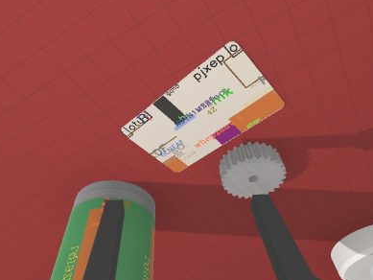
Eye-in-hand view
how much do we shift the wrist sideways to center the fingers on the gear
1: left: 0.042 m 2: right: 0.042 m

2: right: 0.042 m

How far is the card beyond where the jaws currently end, along the gripper axis?
1: 0.021 m 2: 0.005 m 3: 0.010 m 4: 0.044 m

4: 0.044 m

If the hand keeps moving straight where it points, how far until the fingertips are level with the gear?
1: 0.036 m 2: 0.019 m

1: 0.036 m

What lateral offset separates the card from the gripper's fingertips (m)?

Right: 0.013 m

Is the card higher or lower than the gripper's aim point in the wrist camera, and by what distance?
1: down: 0.032 m 2: up: 0.032 m

2: up: 0.032 m

